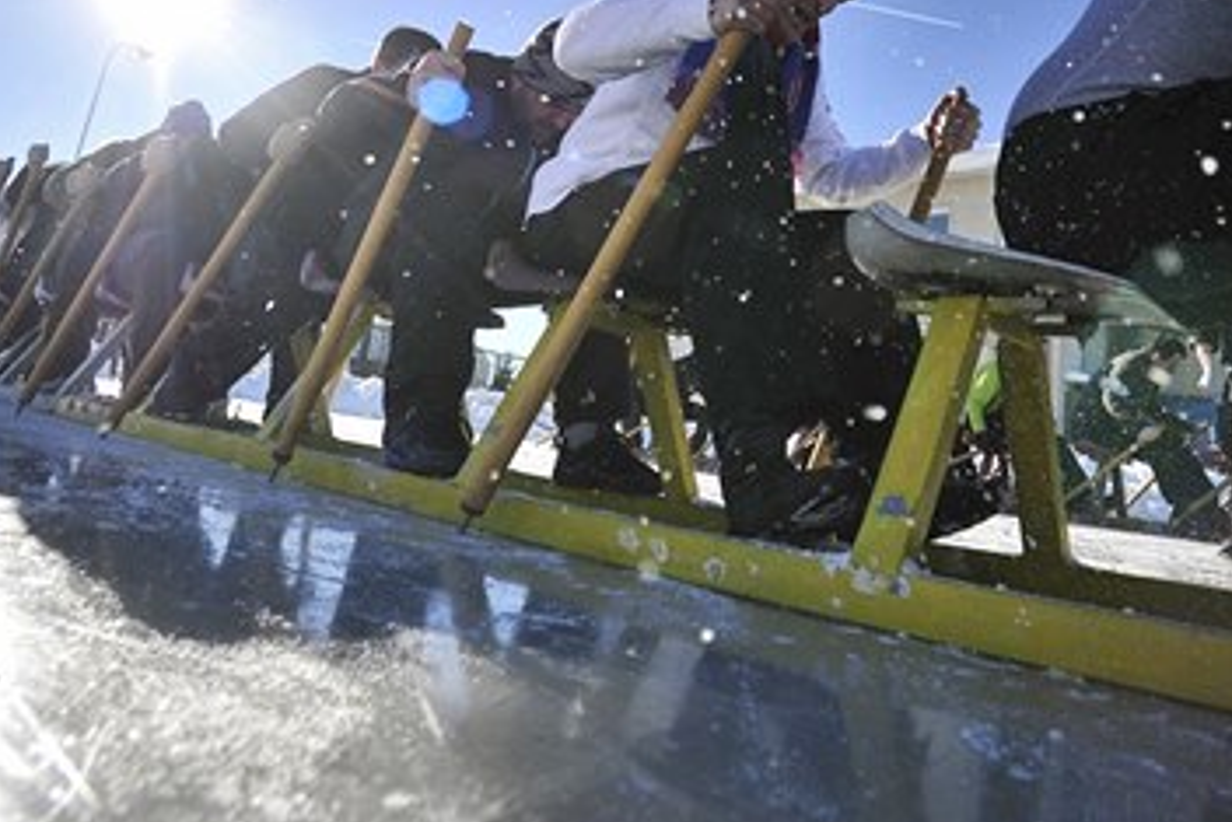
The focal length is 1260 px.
- open gripper how much for the wooden stick at [589, 292]?
- 0.04 metres.
- how long is the thing, the wooden stick at [589, 292]
- 0.82 metres.
- The wooden stick at [589, 292] is how far from the camera?
- 1.81 metres.
